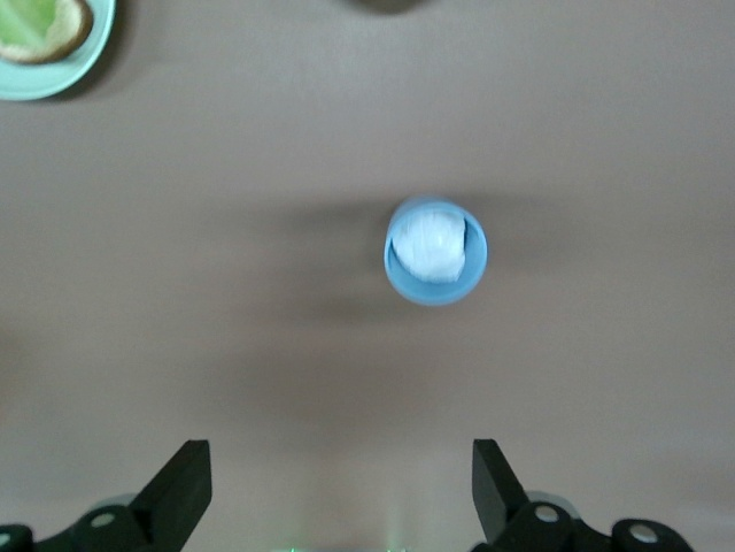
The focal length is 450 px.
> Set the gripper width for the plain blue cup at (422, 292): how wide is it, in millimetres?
Roughly 89 millimetres.
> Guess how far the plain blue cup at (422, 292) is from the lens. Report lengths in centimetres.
It's roughly 38.1 centimetres from the lens.
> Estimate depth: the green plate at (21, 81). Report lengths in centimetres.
Close to 38.0 centimetres.
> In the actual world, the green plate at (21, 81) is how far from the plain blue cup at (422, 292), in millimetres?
My estimate is 389 millimetres.
